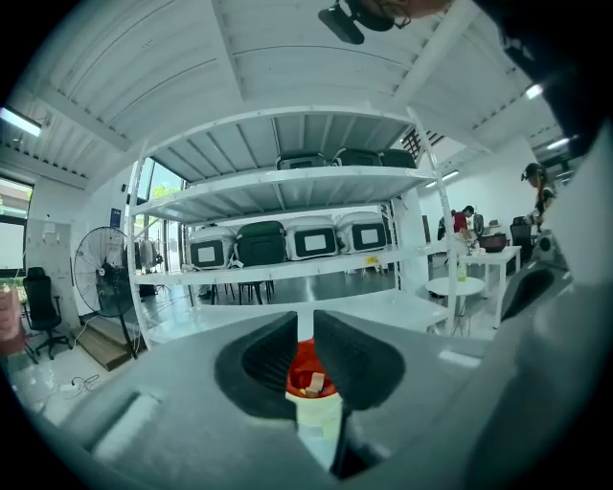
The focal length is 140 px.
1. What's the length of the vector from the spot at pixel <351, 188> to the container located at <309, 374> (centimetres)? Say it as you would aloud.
Ninety-seven centimetres
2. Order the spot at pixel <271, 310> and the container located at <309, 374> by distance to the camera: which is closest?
The container located at <309, 374>
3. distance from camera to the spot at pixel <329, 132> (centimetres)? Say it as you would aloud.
Eighty-eight centimetres
